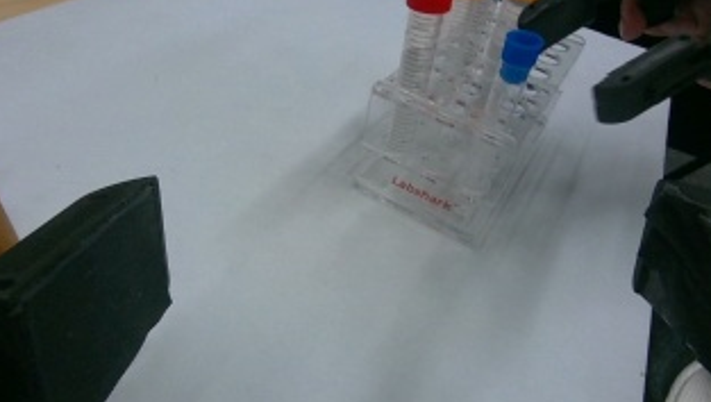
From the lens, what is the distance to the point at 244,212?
0.277m

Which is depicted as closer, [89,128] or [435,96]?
[435,96]

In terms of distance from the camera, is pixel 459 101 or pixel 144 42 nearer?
pixel 459 101

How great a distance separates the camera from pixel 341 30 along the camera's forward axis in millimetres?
450

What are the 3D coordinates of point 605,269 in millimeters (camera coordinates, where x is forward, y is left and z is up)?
(280, -141, -38)

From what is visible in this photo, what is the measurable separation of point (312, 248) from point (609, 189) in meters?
0.209

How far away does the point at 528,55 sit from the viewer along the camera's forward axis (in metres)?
0.208

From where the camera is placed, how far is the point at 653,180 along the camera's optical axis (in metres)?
0.346

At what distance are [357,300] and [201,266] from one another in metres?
0.080

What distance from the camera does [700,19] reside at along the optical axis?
250mm

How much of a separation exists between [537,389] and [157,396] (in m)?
0.162

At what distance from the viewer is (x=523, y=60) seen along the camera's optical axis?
0.689ft

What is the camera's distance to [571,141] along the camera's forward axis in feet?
1.210

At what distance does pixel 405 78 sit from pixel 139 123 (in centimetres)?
18.1

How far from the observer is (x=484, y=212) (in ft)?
0.970

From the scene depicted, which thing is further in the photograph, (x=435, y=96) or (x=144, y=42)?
(x=144, y=42)

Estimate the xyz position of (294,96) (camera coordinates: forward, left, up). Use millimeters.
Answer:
(365, 46, 78)
